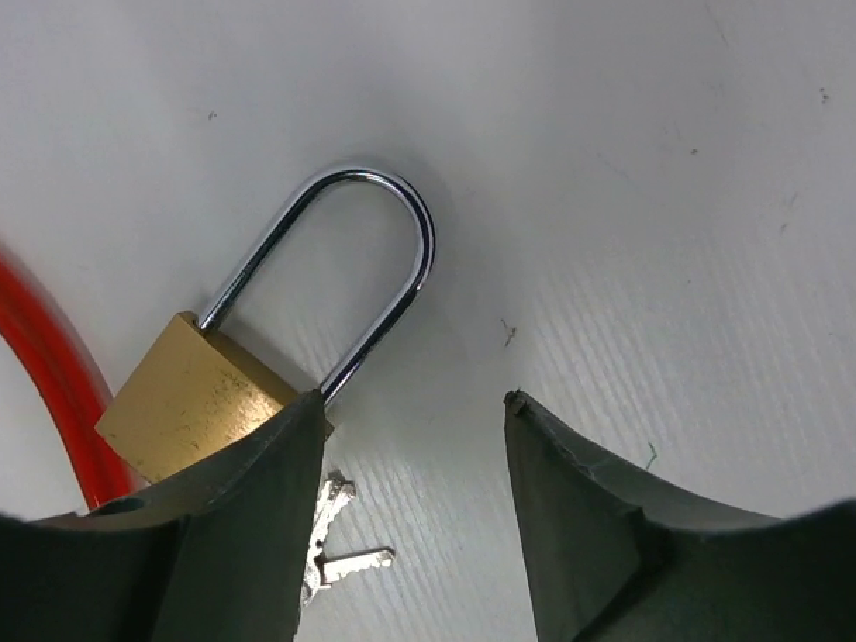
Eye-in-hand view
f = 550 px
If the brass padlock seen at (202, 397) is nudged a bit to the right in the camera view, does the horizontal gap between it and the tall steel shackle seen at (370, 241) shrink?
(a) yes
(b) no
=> (a) yes
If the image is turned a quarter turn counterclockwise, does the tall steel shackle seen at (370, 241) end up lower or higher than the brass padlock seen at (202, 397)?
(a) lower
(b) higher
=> (b) higher
